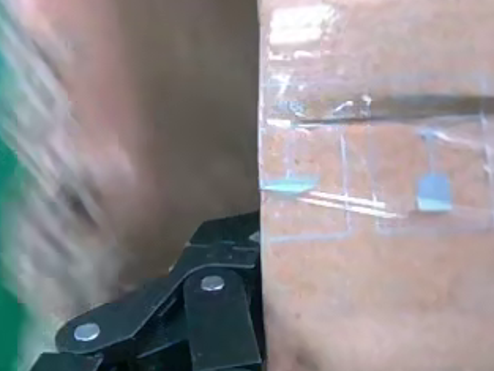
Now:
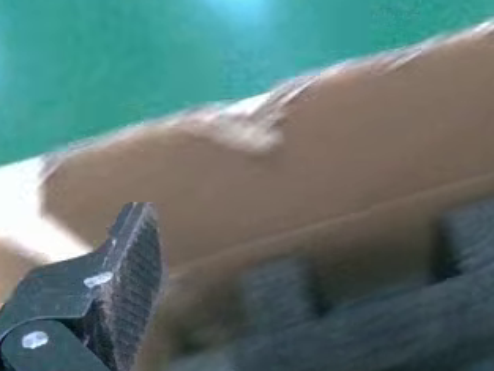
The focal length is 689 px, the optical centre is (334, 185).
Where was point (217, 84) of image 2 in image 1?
out of view
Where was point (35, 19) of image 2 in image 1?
out of view
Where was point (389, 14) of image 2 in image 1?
out of view
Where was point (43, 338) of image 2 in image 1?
on the gripper
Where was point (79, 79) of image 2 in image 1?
out of view
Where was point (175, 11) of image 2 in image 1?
out of view
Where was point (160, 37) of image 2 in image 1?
out of view
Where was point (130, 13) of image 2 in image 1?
out of view
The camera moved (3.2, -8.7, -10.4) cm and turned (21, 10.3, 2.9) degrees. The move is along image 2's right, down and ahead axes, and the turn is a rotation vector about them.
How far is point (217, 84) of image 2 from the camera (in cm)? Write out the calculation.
Same point in image 1: out of view, so can't triangulate
Depth by eye ≈ 48.9 cm
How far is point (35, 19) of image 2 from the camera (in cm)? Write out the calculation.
Same point in image 1: out of view, so can't triangulate
Depth by eye ≈ 51.5 cm
